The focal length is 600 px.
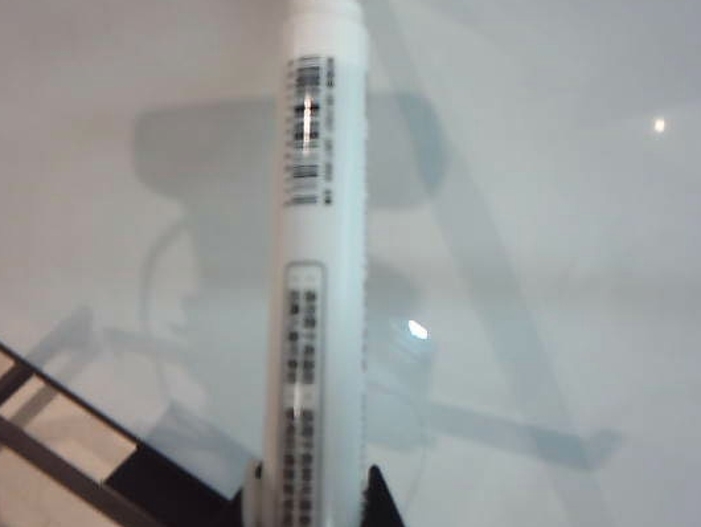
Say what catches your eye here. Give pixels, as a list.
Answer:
- barcoded pen (322,261)

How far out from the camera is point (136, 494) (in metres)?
0.432

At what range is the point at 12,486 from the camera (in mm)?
1050

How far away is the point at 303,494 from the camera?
8.3 centimetres

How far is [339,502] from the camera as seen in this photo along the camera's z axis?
0.273 ft

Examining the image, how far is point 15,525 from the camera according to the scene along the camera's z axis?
1.020 metres

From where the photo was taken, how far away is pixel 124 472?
0.439 m

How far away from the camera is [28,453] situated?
30.74 inches
